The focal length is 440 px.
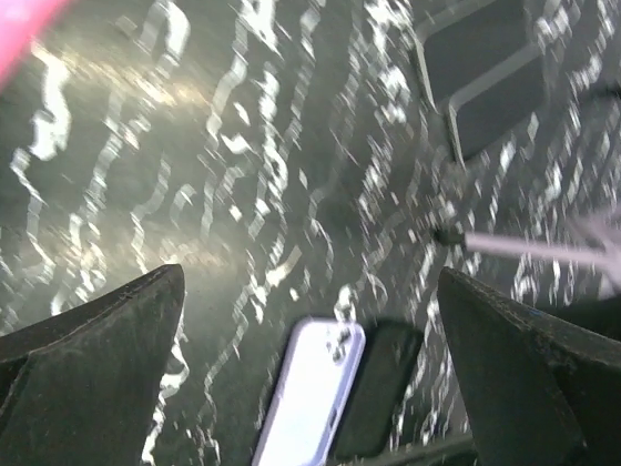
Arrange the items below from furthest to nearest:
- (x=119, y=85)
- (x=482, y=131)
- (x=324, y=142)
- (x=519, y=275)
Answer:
(x=519, y=275)
(x=482, y=131)
(x=324, y=142)
(x=119, y=85)

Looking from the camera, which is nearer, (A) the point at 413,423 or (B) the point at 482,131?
(B) the point at 482,131

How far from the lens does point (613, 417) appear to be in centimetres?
6.3

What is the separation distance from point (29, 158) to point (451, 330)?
228mm

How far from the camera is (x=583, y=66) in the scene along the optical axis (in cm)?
51.1

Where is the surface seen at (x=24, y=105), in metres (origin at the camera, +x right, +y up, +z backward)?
(-0.148, 0.066, -0.223)

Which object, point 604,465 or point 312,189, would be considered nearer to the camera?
point 604,465

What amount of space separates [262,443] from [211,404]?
0.224 feet

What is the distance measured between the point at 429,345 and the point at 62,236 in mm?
384

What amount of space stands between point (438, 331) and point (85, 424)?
449 millimetres

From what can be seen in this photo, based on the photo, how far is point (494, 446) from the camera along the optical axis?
105 mm

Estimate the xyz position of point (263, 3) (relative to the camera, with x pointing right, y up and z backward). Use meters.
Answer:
(-0.031, 0.149, -0.278)

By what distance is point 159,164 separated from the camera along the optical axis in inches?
10.60

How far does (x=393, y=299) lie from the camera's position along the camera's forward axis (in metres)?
0.43

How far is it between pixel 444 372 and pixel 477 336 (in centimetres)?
44.2

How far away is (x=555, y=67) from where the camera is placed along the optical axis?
1.570ft

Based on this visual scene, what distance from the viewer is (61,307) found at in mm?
260

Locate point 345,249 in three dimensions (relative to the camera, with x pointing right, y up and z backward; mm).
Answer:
(30, -14, -375)

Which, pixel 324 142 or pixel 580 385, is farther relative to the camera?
pixel 324 142

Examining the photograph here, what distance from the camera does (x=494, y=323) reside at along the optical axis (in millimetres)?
104

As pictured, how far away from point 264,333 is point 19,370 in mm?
290

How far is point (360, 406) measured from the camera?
0.44m

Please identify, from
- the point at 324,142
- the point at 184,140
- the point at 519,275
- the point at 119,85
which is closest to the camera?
the point at 119,85
